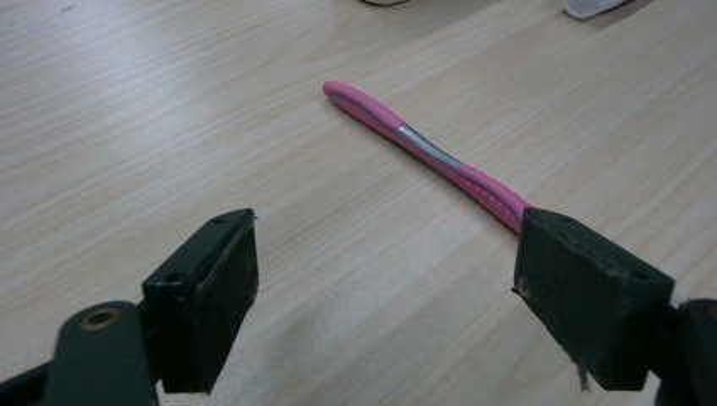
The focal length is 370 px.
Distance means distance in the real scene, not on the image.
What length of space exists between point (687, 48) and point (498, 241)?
0.177m

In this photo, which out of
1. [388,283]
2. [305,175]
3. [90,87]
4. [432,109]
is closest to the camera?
[388,283]

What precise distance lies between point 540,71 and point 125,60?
23.5 centimetres

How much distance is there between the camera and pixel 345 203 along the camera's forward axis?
0.150m

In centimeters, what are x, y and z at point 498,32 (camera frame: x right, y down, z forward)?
(8.3, -10.2, 21.7)

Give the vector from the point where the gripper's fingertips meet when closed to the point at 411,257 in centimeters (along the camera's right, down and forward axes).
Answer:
(1.0, 1.3, 2.1)

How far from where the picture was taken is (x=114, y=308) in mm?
66

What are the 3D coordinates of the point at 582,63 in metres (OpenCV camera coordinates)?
(0.122, -0.076, 0.198)

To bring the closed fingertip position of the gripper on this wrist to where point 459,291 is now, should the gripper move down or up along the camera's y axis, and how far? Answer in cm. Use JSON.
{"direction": "down", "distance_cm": 2.3}

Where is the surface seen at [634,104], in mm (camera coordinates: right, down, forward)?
(135, -49, 178)

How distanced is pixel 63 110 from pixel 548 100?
24.9 centimetres

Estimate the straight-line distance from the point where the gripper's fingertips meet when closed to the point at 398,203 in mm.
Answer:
37

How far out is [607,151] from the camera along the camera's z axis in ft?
0.529

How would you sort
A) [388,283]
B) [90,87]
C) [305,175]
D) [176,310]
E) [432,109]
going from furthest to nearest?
[90,87] > [432,109] > [305,175] > [388,283] > [176,310]

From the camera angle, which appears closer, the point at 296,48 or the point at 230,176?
the point at 230,176

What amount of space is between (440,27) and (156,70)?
16.8 centimetres

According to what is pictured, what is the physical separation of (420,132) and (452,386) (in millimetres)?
107

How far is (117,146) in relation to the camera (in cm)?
17.3

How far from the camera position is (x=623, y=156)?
0.522 feet

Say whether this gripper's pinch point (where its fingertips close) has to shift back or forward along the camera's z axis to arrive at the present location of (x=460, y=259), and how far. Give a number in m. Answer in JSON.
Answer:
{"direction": "forward", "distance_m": 0.021}

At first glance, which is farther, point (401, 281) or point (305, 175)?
point (305, 175)

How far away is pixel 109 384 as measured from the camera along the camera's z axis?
5.0 centimetres

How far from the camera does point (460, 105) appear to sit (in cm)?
18.1

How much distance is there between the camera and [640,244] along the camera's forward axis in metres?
0.135

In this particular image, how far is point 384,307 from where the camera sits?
0.409 ft

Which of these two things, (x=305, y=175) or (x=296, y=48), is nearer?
(x=305, y=175)

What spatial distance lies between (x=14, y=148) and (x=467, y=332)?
0.220 metres
